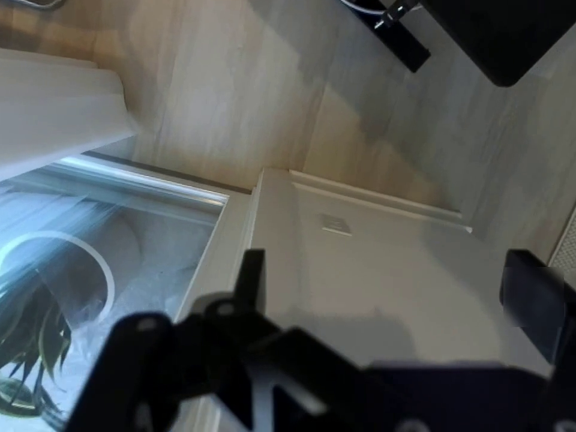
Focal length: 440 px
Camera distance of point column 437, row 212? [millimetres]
about 1415 millimetres
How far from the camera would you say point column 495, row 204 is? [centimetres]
about 151.6 centimetres
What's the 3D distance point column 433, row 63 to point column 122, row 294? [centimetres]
about 120.6 centimetres
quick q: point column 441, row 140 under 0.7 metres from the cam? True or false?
false
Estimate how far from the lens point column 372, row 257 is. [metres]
about 0.872 metres
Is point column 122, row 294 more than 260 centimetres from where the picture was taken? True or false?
false
